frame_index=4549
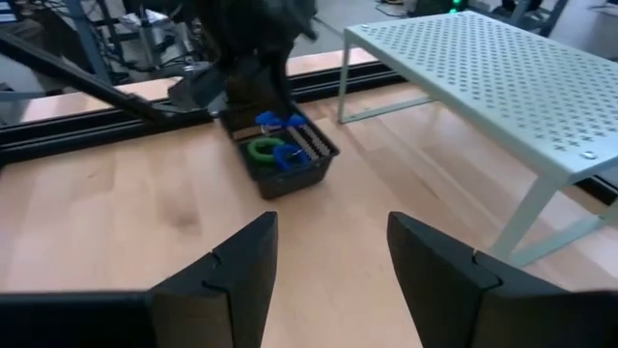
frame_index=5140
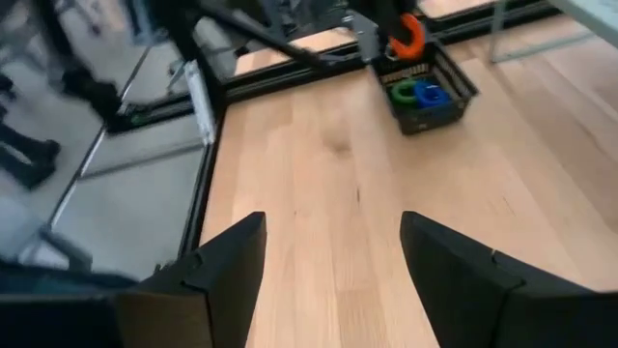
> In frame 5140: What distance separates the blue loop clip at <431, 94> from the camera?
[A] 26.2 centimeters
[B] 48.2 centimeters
B
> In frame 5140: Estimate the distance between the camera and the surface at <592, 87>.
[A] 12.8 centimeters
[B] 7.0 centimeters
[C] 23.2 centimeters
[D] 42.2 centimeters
D
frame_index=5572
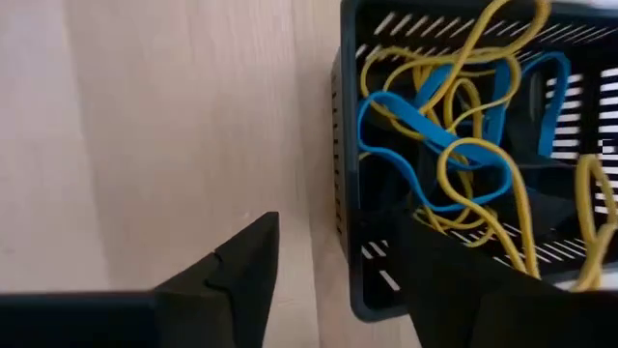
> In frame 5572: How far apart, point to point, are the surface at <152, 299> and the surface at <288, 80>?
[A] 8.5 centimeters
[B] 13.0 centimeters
B
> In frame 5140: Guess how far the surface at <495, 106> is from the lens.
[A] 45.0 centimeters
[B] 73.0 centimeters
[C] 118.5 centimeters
A
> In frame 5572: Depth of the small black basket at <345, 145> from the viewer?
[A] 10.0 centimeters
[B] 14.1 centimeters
A
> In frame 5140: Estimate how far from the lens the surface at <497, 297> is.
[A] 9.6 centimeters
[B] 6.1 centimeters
B
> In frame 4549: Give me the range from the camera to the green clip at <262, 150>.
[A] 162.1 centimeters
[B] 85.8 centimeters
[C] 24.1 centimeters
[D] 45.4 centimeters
D
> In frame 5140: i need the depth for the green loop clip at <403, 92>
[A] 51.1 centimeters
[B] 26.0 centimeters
A
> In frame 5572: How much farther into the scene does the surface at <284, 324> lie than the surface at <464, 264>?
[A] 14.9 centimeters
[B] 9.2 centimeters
B
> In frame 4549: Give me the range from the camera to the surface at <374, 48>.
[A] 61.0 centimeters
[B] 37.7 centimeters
B
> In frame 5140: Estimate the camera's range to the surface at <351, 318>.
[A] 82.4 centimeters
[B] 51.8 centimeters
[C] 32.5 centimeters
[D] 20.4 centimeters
C
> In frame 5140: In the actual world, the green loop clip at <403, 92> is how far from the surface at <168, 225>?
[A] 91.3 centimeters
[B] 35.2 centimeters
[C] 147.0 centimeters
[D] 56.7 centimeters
C
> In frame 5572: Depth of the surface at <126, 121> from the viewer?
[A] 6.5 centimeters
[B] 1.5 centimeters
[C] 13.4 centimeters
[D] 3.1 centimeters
C
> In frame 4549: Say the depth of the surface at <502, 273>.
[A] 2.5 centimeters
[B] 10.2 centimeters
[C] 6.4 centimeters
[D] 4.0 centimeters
C
